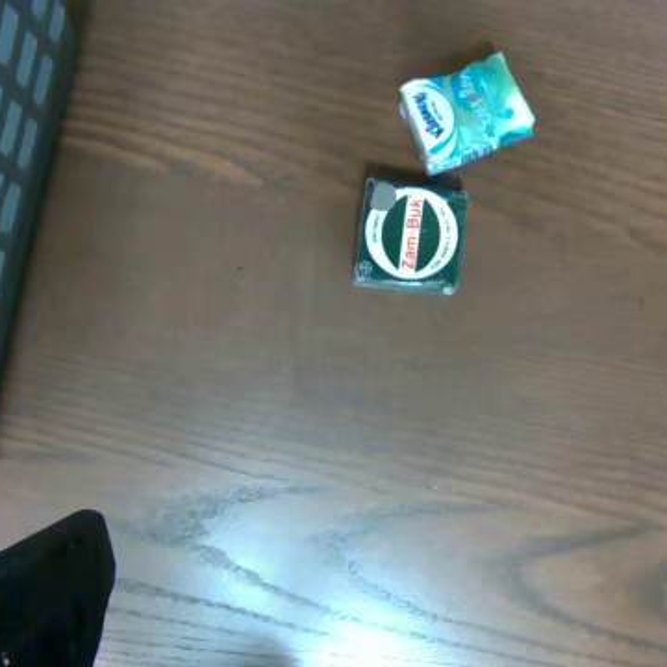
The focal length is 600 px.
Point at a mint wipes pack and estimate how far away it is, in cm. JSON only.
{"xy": [464, 110], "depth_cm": 35.7}
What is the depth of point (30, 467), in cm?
35.5
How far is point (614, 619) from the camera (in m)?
0.381
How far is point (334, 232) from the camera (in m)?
0.380
